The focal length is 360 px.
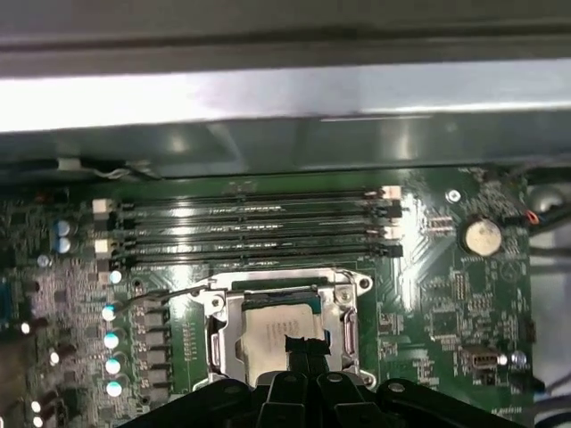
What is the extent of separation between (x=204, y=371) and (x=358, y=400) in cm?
12.1

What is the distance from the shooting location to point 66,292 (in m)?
0.20

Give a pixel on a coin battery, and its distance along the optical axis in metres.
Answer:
(482, 235), 0.194 metres

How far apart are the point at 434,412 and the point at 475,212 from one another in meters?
0.14

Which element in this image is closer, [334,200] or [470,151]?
[470,151]

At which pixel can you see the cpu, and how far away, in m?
[268,329], 0.190 m

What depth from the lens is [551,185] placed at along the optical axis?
216 millimetres

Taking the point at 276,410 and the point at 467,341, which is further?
the point at 467,341

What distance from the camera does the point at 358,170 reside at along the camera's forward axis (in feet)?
0.62

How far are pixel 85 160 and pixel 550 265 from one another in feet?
0.87

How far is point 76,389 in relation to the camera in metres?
0.20

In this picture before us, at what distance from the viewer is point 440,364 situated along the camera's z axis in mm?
201

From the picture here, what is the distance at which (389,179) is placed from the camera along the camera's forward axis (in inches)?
7.77

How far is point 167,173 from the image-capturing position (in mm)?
185

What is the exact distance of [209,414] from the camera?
9.7 centimetres

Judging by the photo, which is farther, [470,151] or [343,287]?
[343,287]

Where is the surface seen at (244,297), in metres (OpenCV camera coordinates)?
(-0.022, 0.042, 0.191)

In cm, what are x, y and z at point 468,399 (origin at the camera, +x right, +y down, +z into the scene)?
(10.7, 10.4, 20.2)

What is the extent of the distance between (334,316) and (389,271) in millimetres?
40
